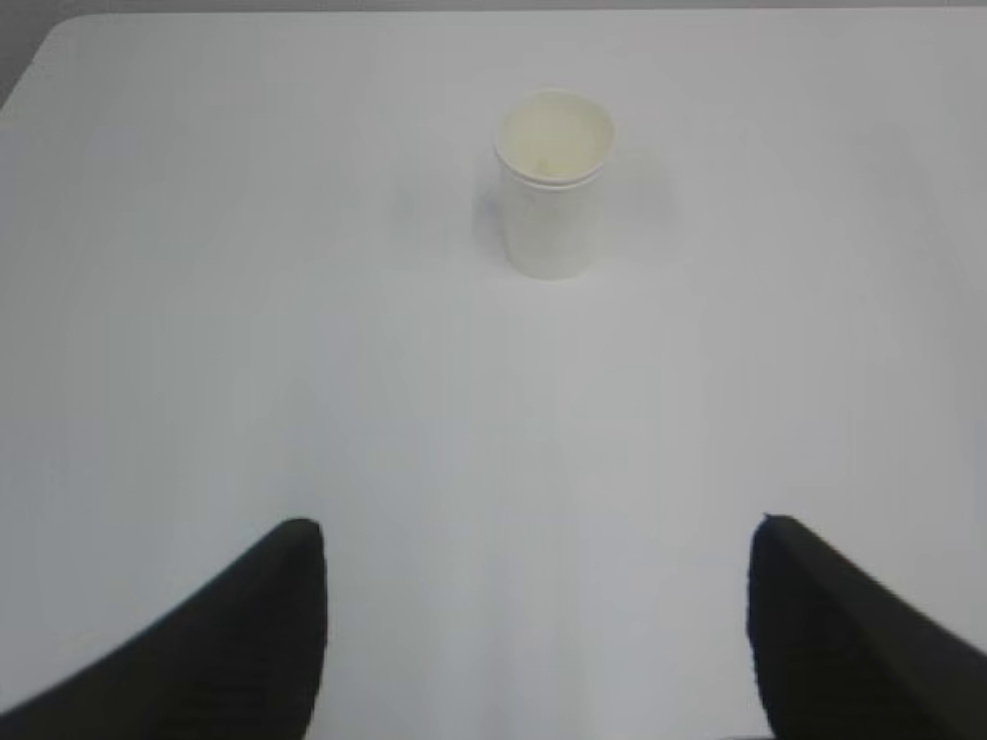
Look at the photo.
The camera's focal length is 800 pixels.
In the picture from the camera on the wrist, what's the up/down difference between the paper cup at (554, 139) and the gripper's direction line? I need it in inches. up 1.1
The paper cup at (554, 139) — depth? I need it in inches. Digits only. 18.7
What is the lateral distance, with direction, from the gripper tips to the paper cup at (554, 139)? I need it in inches. right 0.5
